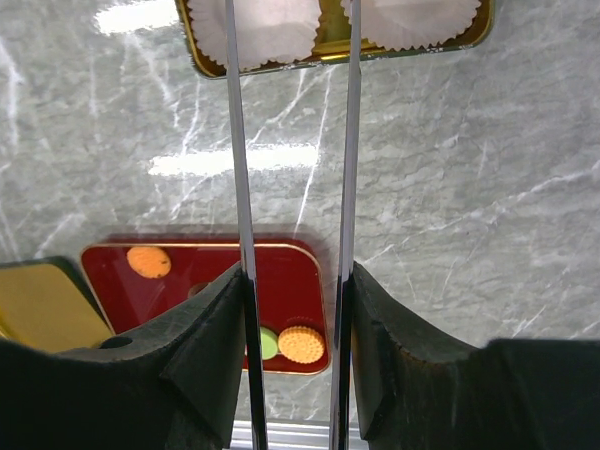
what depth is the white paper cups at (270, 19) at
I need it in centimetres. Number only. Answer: 25.0
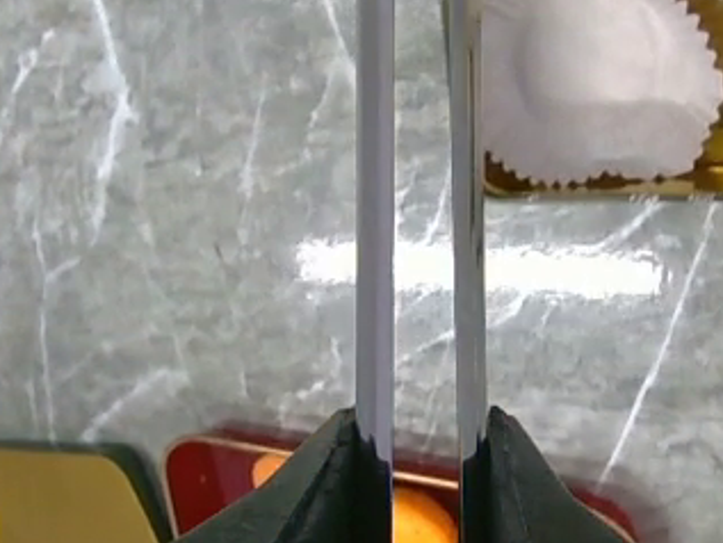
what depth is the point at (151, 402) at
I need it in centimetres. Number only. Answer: 46.7
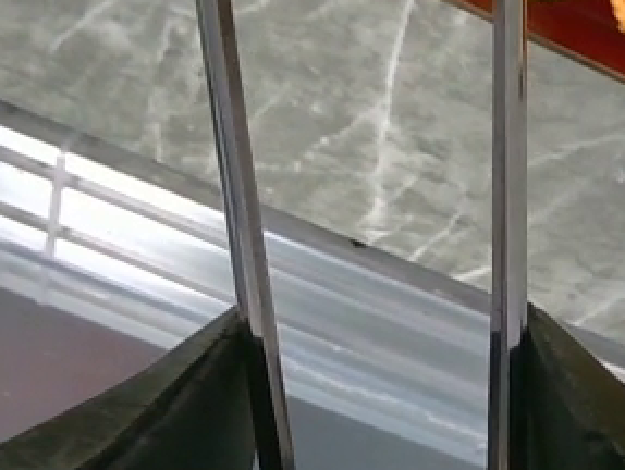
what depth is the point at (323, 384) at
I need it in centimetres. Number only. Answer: 40.3
